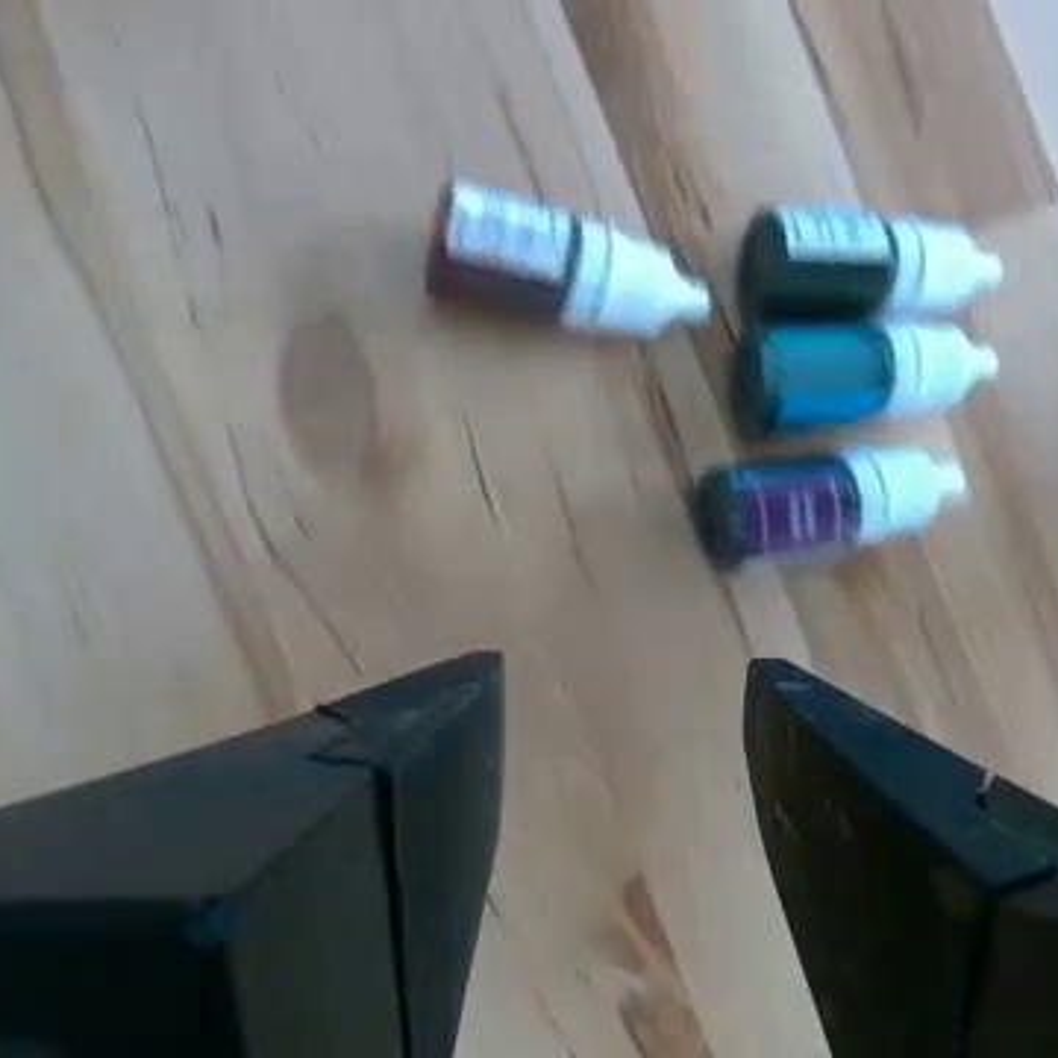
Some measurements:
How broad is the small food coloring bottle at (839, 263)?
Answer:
1.8 cm
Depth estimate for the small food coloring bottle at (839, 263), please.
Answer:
16.4 cm
